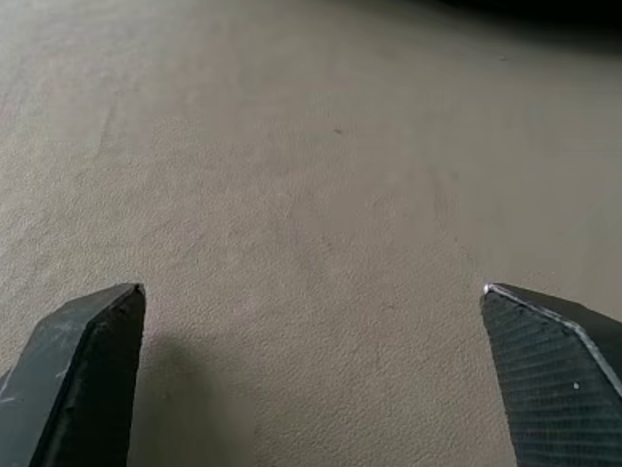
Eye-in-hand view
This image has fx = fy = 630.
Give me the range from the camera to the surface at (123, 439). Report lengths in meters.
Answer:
0.08 meters
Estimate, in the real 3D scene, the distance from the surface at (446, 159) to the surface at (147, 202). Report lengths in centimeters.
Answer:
7 centimeters
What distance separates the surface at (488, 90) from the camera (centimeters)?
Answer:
16 centimeters
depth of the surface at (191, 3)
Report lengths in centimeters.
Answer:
17 centimeters
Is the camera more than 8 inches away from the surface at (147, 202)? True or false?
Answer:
False
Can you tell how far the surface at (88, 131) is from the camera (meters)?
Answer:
0.14 meters
